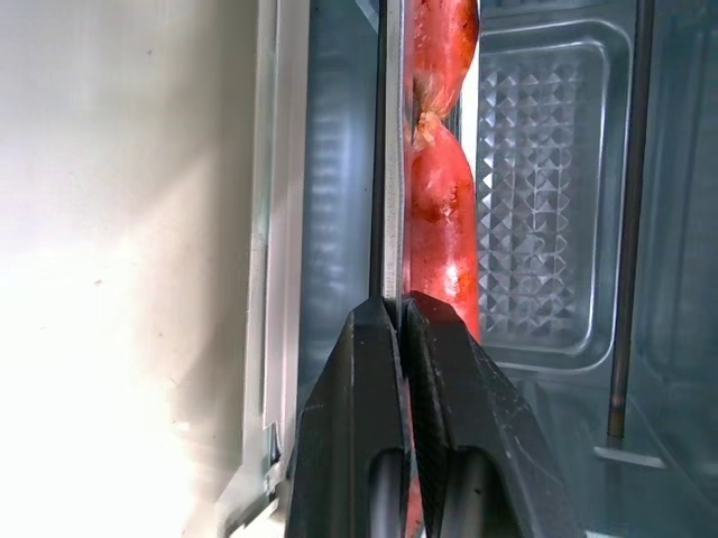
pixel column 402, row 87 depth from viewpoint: 11 centimeters
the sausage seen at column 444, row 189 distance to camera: 11 centimeters
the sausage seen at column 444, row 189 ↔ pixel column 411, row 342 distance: 4 centimeters
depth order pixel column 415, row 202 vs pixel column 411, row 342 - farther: pixel column 415, row 202
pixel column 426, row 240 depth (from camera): 11 centimeters
